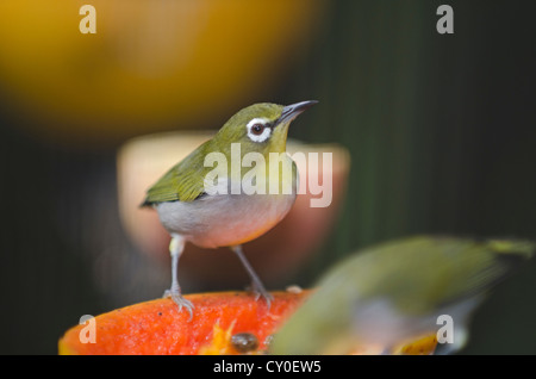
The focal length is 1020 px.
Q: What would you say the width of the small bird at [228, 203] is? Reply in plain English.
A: Best guess: 1.7 inches.
